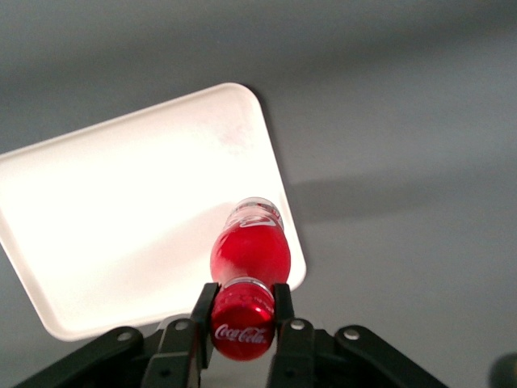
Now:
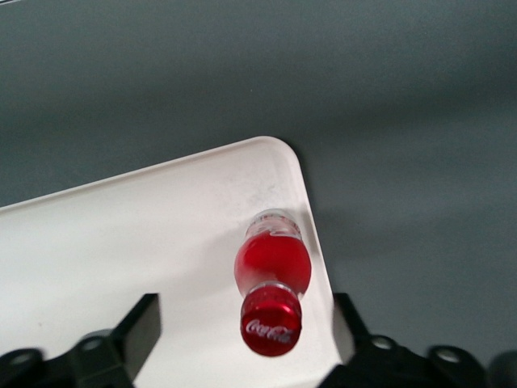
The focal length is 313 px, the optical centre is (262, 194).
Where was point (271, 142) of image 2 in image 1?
[237, 88]
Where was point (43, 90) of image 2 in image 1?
[40, 46]
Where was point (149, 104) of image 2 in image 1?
[132, 57]
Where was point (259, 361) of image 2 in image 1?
hidden
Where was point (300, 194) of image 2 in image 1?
[263, 134]
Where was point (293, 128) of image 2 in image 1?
[256, 75]
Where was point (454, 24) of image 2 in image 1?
out of view
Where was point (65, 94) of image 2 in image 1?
[59, 50]
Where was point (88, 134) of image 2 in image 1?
[82, 85]
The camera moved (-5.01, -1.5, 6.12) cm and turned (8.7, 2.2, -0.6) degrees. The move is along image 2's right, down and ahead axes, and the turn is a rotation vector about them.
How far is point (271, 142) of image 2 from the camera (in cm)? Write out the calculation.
Same point in image 1: (237, 88)
Lens distortion: small
With the camera's turn undone = (237, 88) rotated by (-8.7, -2.2, 0.6) degrees = (227, 138)
Disparity in x = 227 - 271 = -44 px
Pixels from centre = 227 - 262 = -35 px
Depth = (focal length * move right - pixels from centre * move ahead) / disparity = (313 * (-5.01) - (-35) * 6.12) / (-44) = (-1568.13 - (-214.2)) / (-44) = -1353.93 / (-44) = 30.8 cm
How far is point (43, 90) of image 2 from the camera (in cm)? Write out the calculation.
Same point in image 1: (40, 46)
Lens distortion: small
With the camera's turn undone = (40, 46) rotated by (-8.7, -2.2, 0.6) degrees = (36, 95)
Disparity in x = 36 - 43 = -7 px, too small to triangulate
Depth by eye ≈ 30.5 cm
